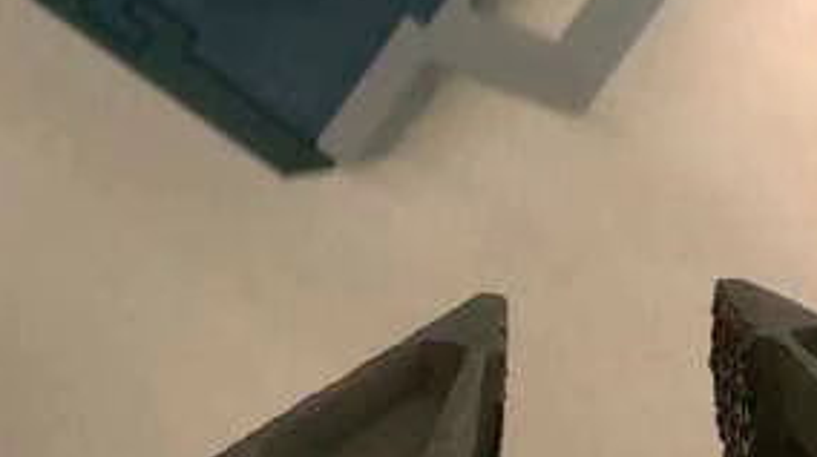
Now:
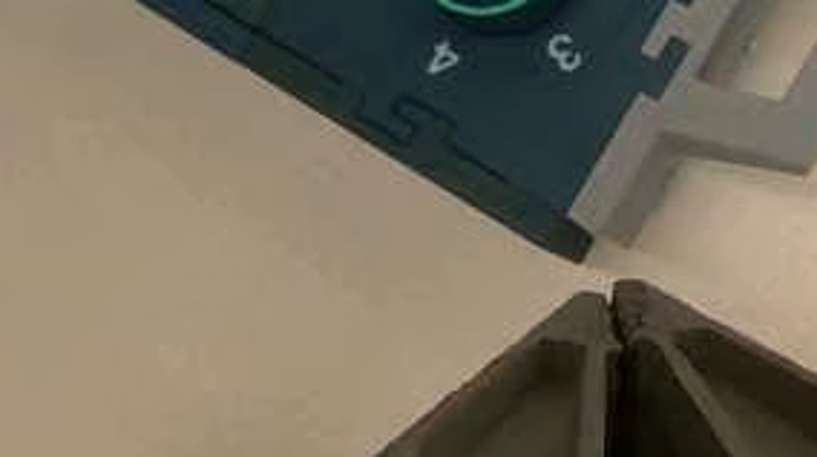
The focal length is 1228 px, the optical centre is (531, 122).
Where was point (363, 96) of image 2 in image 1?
out of view
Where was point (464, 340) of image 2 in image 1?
[200, 240]
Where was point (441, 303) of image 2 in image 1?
[177, 199]
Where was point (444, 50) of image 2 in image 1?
out of view
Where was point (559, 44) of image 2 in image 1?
out of view
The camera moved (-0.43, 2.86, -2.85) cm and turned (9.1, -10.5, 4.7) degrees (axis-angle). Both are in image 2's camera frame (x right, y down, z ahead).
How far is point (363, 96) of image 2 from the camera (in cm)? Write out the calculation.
Same point in image 1: out of view, so can't triangulate
Depth by eye ~ 32.5 cm
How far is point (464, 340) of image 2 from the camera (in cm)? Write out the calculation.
Same point in image 1: (200, 240)
Lens distortion: small
With the camera's turn undone = (200, 240) rotated by (-9.1, 10.5, -4.7) degrees = (445, 453)
Shift in y = 453 - 340 = 113 px
Pixels from centre = 453 - 122 = 331 px
Depth = (focal length * move down - pixels from centre * move ahead) / shift = (1228 * 2.86 - 331 * (-2.85)) / 113 = (3512.08 - (-943.35)) / 113 = 4455.43 / 113 = 39.4 cm
